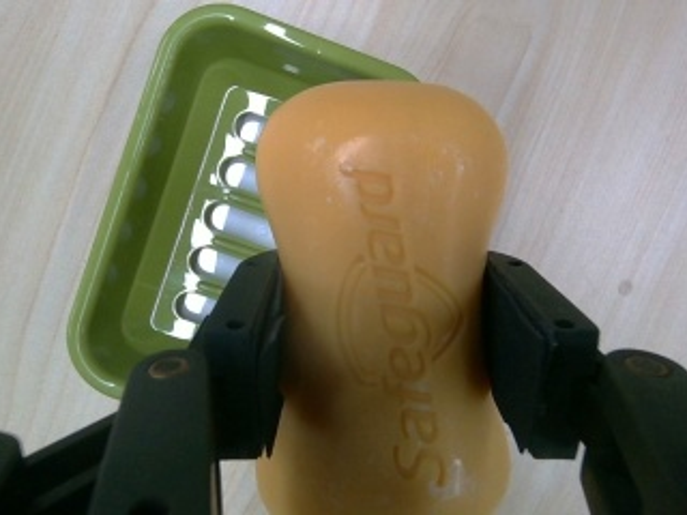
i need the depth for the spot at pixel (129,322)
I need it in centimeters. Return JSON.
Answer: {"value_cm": 16.3}
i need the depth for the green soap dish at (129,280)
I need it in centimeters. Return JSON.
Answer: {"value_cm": 15.8}
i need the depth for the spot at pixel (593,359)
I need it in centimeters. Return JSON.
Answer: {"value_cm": 7.1}
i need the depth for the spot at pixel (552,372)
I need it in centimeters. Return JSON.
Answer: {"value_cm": 7.2}
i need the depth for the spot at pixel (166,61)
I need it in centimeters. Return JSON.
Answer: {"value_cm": 14.1}
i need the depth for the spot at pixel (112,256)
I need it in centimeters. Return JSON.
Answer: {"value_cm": 14.5}
